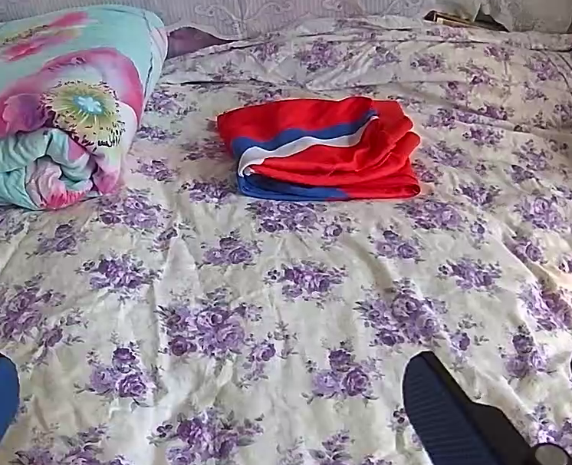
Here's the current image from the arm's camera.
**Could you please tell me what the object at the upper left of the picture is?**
It is a rolled-up blanket or quilt with a colourful floral pattern.

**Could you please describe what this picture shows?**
A folded red cloth with blue and white stripes and a rolled-up floral blanket lie on a surface covered with a purple-flowered sheet, with parts of the gripper visible at the lower edges.

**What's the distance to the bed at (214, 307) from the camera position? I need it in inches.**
I'd estimate 15 in.

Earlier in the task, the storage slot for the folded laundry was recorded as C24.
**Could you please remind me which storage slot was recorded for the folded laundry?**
The recorded storage slot was C24.

